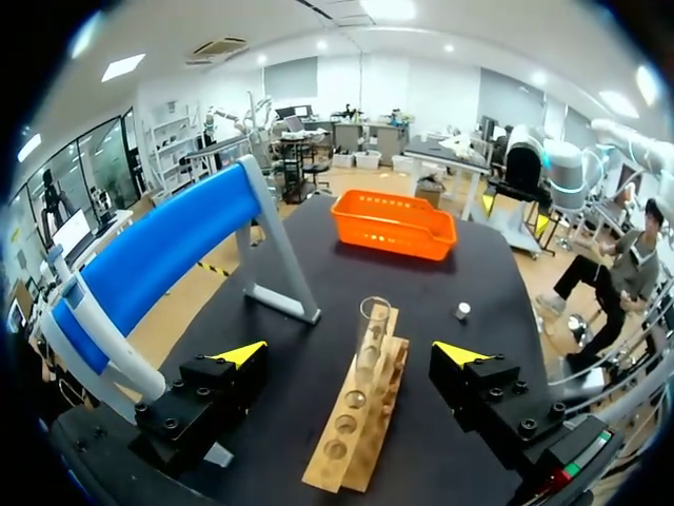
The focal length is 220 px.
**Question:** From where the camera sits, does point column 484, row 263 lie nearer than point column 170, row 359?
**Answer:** No

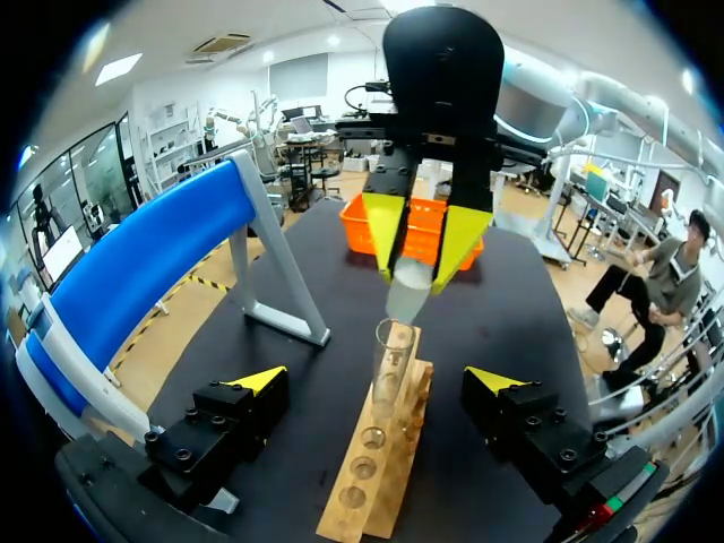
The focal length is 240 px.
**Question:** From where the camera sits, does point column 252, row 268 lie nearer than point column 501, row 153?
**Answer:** No

